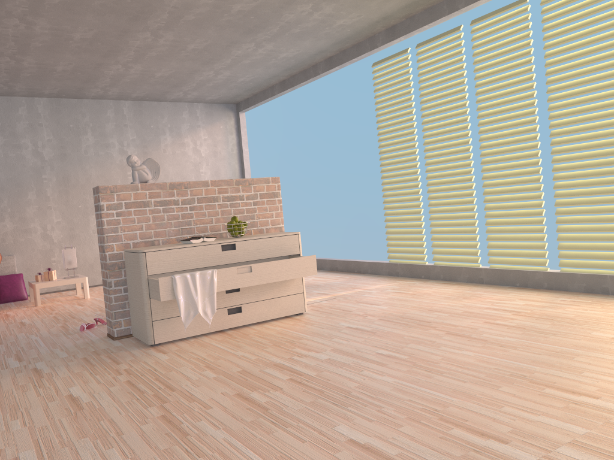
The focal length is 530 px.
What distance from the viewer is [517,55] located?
411 centimetres

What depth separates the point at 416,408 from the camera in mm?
1979

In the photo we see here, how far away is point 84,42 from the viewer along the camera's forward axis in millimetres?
4848

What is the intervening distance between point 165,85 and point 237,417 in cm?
548

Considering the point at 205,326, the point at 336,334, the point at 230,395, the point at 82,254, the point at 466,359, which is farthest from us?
the point at 82,254

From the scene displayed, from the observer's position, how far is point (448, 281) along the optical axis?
4836 millimetres

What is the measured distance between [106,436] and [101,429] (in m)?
0.09

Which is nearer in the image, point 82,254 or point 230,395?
point 230,395

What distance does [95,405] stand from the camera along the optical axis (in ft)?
7.63

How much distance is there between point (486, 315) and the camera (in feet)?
11.1

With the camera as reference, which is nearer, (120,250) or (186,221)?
(120,250)

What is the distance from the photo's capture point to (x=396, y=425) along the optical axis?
6.04 ft

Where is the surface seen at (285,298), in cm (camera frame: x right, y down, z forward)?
(-16, 49, 382)

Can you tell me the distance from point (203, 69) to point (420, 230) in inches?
121

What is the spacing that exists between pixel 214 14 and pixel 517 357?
358cm

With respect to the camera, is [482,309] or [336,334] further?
[482,309]

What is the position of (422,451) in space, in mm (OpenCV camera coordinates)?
(355, 682, 1637)

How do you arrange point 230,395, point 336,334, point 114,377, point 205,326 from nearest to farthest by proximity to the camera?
1. point 230,395
2. point 114,377
3. point 336,334
4. point 205,326

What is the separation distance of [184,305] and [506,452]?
82.8 inches

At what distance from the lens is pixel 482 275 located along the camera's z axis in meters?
4.55

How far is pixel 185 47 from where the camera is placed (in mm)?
5235

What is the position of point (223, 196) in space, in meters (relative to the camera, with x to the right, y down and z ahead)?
(-0.64, -0.25, 4.07)

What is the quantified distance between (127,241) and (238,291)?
85 cm
